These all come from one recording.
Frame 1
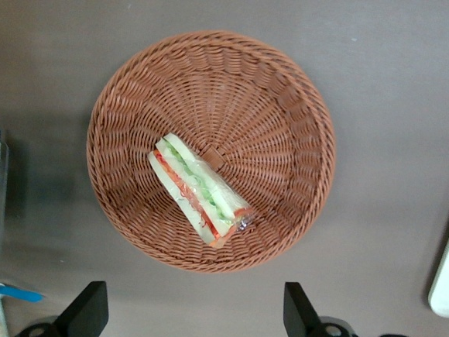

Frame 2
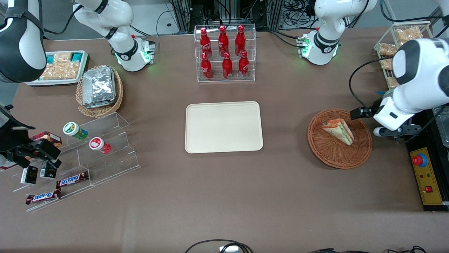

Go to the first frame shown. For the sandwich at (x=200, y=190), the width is 5.6 cm.
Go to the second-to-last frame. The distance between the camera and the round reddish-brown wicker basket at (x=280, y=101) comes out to 36.1 cm.
